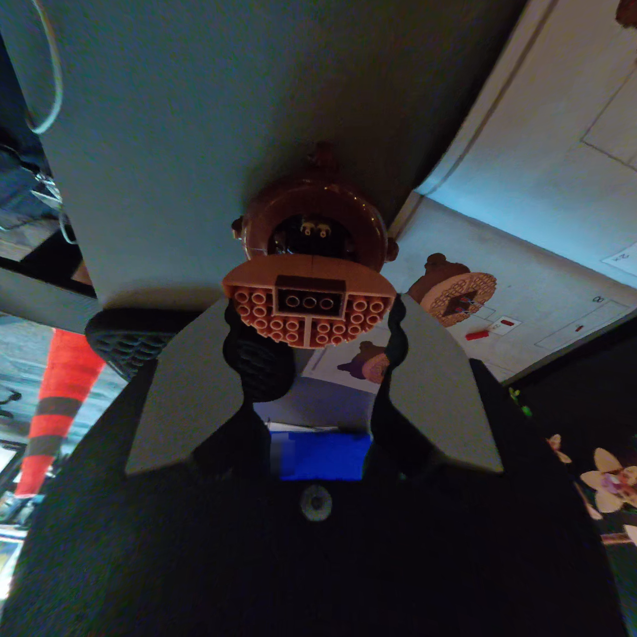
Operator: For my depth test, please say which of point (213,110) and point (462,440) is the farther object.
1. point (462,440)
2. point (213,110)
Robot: 2. point (213,110)
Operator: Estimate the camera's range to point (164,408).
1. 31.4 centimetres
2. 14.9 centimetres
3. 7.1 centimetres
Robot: 3. 7.1 centimetres
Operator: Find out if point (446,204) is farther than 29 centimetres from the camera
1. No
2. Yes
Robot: 1. No
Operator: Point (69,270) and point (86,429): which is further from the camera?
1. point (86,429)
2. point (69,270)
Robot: 1. point (86,429)
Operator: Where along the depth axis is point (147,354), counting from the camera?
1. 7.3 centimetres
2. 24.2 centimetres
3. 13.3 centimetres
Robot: 2. 24.2 centimetres
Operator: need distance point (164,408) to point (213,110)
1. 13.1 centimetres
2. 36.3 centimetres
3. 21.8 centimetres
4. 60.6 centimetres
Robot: 1. 13.1 centimetres
